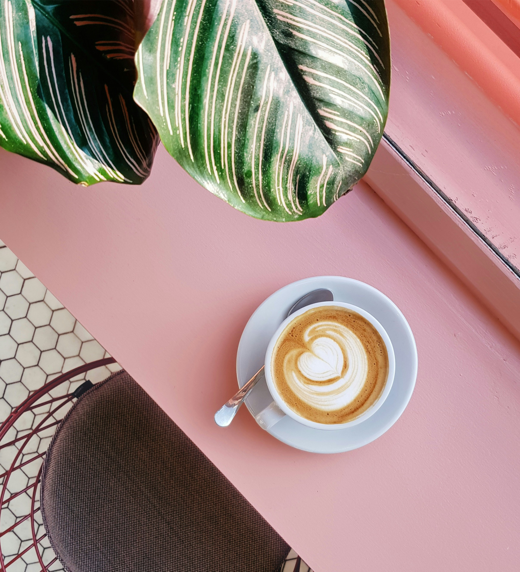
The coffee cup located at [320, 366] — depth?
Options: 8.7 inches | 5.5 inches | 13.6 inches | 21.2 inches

21.2 inches

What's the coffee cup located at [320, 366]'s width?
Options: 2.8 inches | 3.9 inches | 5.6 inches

3.9 inches

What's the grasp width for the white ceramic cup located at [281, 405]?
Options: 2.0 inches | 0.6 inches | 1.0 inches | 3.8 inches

3.8 inches

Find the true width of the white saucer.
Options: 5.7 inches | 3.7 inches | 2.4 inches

5.7 inches

